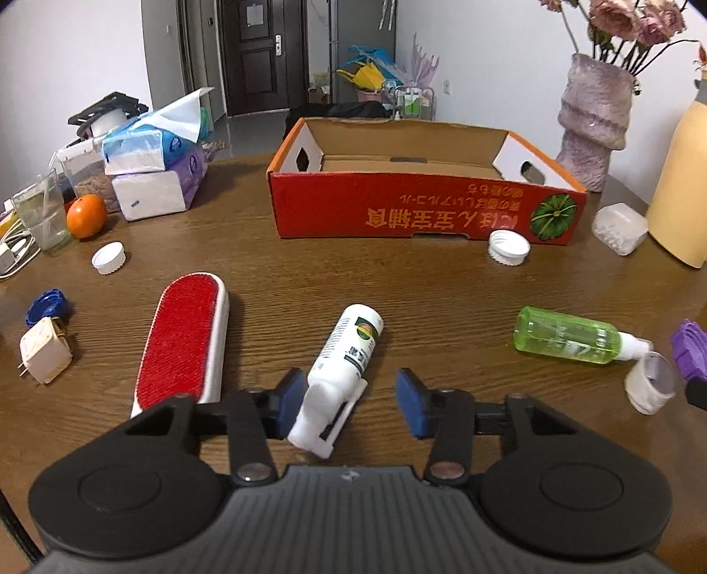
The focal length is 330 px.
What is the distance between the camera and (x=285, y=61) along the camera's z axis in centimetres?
362.1

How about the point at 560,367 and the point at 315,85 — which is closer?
the point at 560,367

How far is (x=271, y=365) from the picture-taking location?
218 millimetres

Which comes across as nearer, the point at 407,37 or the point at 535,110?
the point at 535,110

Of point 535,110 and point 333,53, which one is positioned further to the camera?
point 333,53

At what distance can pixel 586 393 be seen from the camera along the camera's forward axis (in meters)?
0.19

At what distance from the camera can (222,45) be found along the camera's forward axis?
3257mm

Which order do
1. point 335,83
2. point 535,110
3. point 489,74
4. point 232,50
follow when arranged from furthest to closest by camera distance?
point 232,50
point 335,83
point 489,74
point 535,110

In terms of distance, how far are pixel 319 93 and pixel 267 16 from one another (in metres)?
1.44

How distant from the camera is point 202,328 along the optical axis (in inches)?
7.99

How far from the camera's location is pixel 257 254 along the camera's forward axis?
311mm

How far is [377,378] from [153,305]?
0.676 ft

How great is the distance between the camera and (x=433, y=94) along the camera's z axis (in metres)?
1.71

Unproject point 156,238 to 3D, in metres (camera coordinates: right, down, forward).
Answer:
(-0.234, -0.067, 0.342)

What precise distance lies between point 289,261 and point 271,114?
443.4 cm

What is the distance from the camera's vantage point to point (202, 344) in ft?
0.64

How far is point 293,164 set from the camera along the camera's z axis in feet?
1.13

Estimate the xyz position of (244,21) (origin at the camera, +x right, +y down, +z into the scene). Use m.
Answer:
(-1.439, -3.633, 3.093)

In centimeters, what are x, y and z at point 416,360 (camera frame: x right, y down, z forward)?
(4.4, 4.5, 22.1)

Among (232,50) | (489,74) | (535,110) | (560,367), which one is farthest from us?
(232,50)

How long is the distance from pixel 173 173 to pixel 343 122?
0.845ft

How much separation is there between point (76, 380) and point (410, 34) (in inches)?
107.90
